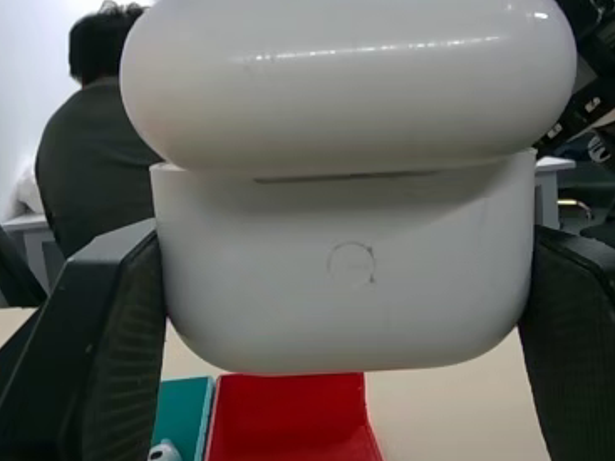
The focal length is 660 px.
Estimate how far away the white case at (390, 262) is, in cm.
9.0
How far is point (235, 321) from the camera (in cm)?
8.9
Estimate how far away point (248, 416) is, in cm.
35.3
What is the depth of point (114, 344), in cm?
7.2
